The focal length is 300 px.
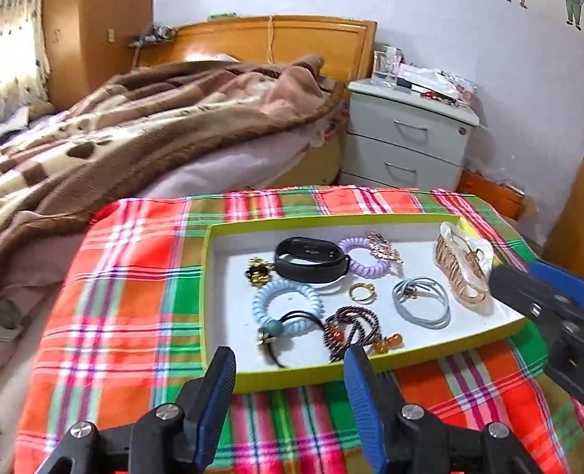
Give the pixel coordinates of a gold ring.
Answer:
(362, 292)

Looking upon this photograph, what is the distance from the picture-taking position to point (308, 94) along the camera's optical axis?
81.2 centimetres

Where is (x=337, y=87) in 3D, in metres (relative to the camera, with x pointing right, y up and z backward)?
(0.146, 0.488, -0.886)

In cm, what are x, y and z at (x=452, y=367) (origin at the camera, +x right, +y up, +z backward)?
(12.7, -9.8, -19.5)

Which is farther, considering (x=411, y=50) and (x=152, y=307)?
(x=411, y=50)

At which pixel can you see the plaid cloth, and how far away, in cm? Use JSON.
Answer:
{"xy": [121, 311], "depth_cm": 21.8}

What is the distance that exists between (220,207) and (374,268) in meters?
0.188

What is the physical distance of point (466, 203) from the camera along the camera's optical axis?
0.410 meters

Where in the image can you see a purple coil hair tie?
(366,259)

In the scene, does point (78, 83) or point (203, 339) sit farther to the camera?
point (78, 83)

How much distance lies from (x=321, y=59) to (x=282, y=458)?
3.645 ft

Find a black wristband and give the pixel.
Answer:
[311, 259]

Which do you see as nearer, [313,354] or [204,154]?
[313,354]

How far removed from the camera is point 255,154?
0.603 m

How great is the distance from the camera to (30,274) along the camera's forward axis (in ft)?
0.993

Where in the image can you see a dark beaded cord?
(348, 331)

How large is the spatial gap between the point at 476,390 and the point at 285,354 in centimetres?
15.3

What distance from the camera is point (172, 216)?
0.323m

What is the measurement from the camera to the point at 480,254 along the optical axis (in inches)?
10.17

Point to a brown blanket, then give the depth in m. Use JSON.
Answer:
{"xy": [97, 135], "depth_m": 0.672}

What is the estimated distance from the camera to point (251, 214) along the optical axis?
13.28 inches

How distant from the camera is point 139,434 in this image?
0.058 metres

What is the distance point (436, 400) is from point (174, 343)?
198 millimetres
